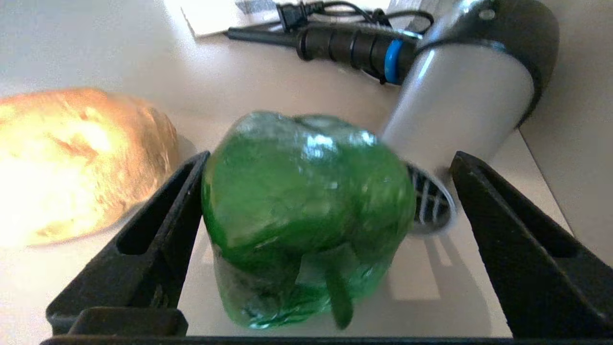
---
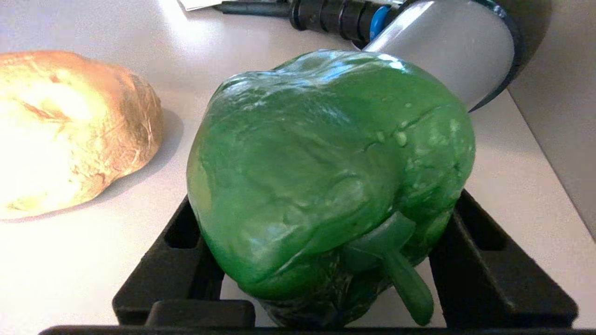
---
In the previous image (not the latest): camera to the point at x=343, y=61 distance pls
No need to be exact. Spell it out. Two hundred seventy-eight millimetres
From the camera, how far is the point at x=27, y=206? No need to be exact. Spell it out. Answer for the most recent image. One hundred seventeen millimetres
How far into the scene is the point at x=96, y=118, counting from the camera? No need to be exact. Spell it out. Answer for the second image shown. One hundred eighteen millimetres
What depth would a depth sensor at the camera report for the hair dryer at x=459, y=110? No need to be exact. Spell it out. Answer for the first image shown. One hundred fifty-one millimetres
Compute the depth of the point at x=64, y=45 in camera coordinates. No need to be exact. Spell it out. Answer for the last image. Two hundred thirty-five millimetres
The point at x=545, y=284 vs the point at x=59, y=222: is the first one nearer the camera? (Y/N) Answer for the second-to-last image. Y
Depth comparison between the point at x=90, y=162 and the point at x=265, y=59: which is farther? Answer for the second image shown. The point at x=265, y=59
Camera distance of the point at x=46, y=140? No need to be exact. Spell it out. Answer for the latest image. One hundred eleven millimetres
